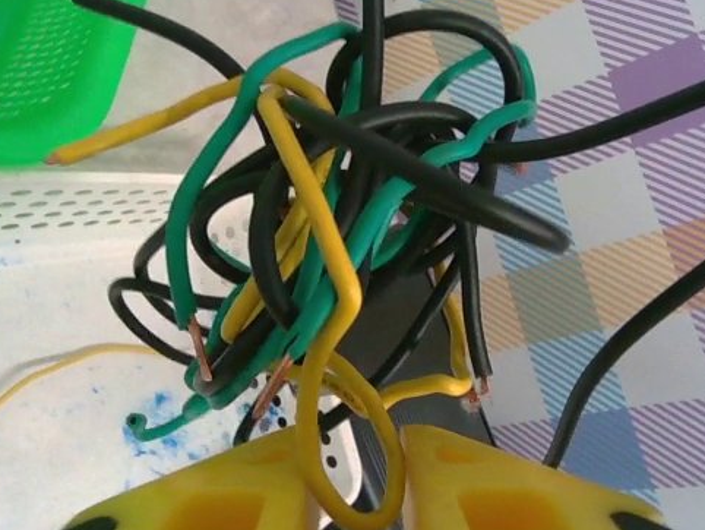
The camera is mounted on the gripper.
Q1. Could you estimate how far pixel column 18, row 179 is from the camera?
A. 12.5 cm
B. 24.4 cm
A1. B.

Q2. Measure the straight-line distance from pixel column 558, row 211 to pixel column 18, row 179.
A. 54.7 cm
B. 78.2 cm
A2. A.

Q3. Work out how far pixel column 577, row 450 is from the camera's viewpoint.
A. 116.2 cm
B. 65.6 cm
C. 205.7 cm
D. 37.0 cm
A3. B.

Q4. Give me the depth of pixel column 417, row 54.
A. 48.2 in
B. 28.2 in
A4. B.

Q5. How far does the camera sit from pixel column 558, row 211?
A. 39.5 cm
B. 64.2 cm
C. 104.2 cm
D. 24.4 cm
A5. B.

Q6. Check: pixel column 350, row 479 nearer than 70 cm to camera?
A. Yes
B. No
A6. A.

